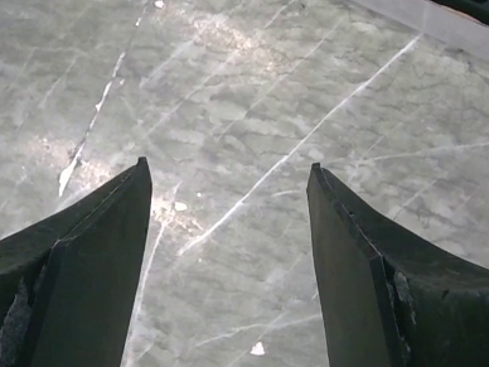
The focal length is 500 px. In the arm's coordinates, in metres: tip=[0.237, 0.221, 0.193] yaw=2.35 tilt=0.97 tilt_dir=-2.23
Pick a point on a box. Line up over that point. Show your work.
Box: pixel (400, 5)
Where the gripper would land: (290, 168)
Error right in the picture ~ 0.068 m
Error up in the picture ~ 0.096 m
Picture right, in the arm's axes = (cos(yaw), sin(yaw)) = (cos(2.35), sin(2.35)) = (-0.703, 0.711)
Picture up, in the arm's axes = (-sin(yaw), cos(yaw)) = (-0.711, -0.703)
Move = error right * picture right + error up * picture up = 0.068 * (-0.703, 0.711) + 0.096 * (-0.711, -0.703) = (-0.116, -0.019) m
New position = tip + move = (0.237, 0.221) + (-0.116, -0.019) = (0.121, 0.202) m
Length of the move = sqrt((-0.116)**2 + (-0.019)**2) = 0.118 m
Lined up already (within 0.02 m)? 0.118 >= 0.02, so no
